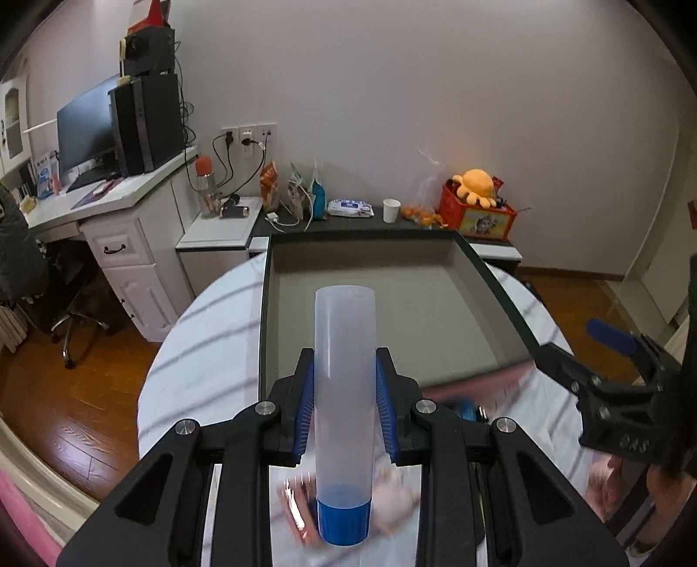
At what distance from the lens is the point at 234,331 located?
0.291 metres

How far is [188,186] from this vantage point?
0.932m

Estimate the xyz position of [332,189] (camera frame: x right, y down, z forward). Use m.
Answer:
(-0.043, -0.439, 1.163)

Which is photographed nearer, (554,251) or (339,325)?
(339,325)

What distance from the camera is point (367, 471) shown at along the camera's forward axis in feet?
0.317

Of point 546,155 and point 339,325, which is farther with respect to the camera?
point 546,155

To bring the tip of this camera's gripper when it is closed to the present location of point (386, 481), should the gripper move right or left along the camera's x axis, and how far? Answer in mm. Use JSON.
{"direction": "right", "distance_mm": 34}

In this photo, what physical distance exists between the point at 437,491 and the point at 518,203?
1.590m

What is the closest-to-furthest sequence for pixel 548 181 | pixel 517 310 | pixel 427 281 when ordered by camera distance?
1. pixel 517 310
2. pixel 427 281
3. pixel 548 181

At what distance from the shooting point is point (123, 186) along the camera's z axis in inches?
24.65

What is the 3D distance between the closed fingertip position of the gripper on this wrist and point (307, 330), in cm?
17.3

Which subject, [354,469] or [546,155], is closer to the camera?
[354,469]

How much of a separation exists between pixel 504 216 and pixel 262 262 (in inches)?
43.09

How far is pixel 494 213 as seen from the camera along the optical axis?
3.320ft

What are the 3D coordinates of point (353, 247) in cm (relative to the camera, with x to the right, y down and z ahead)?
(1.5, -5.5, 37.4)

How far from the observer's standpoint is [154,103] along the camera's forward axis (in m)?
0.596

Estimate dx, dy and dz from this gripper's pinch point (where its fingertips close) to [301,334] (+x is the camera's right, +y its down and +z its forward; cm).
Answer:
(-4.5, 1.8, 16.4)

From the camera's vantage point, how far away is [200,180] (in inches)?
35.72

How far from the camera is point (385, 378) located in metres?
0.095

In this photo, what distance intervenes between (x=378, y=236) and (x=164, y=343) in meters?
0.321

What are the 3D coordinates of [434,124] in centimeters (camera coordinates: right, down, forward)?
(39.9, -70.2, 95.6)

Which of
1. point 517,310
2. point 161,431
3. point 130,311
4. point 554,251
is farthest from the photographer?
point 554,251

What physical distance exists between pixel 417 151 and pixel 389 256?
89.0cm

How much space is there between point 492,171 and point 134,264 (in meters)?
1.592

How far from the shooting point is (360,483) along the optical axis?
0.092 metres

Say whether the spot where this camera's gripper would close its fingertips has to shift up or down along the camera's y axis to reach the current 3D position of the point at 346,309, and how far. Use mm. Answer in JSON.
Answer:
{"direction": "up", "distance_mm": 25}

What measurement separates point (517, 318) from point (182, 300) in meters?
1.097
